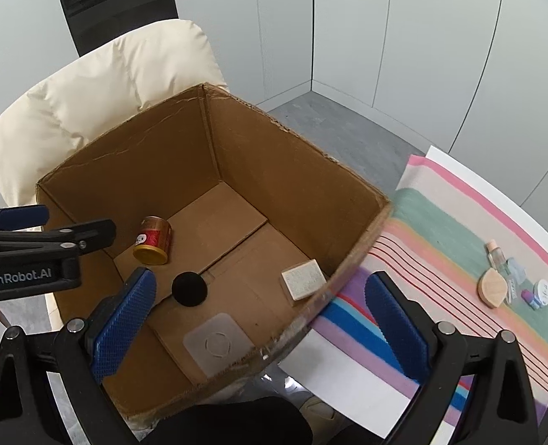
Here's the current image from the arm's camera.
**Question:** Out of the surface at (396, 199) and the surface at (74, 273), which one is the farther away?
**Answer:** The surface at (396, 199)

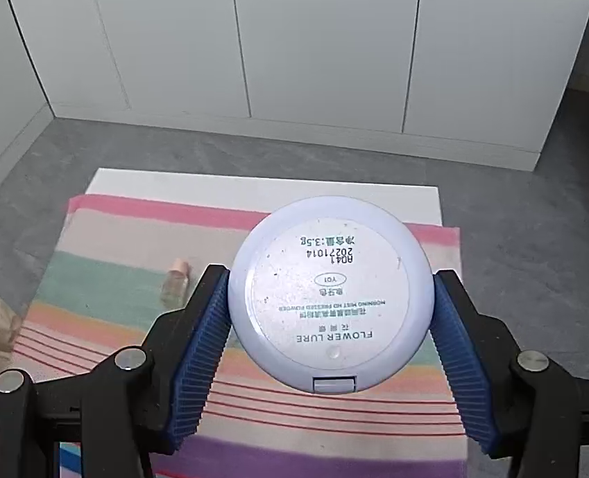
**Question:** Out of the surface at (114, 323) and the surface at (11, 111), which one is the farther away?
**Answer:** The surface at (11, 111)

